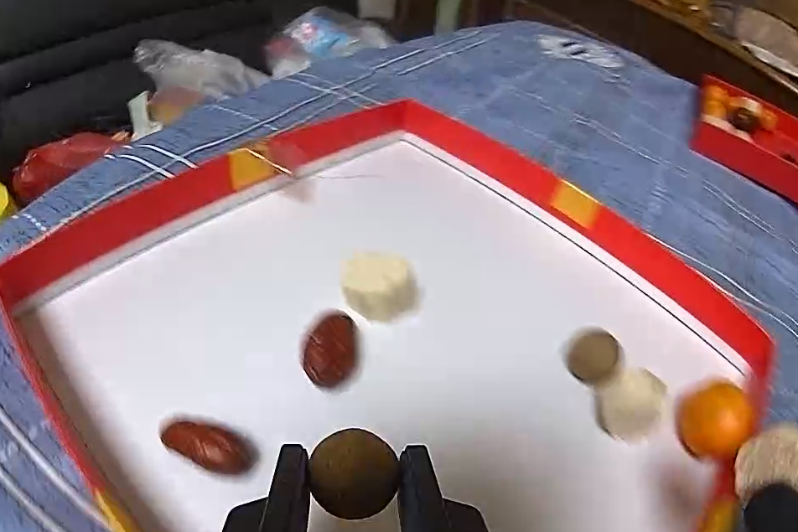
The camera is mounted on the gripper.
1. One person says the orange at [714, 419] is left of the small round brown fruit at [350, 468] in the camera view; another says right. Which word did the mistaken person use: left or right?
left
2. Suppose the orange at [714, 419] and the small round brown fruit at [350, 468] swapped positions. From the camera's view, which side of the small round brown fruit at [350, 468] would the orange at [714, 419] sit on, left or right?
left
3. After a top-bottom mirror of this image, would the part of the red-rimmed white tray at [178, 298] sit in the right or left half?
left
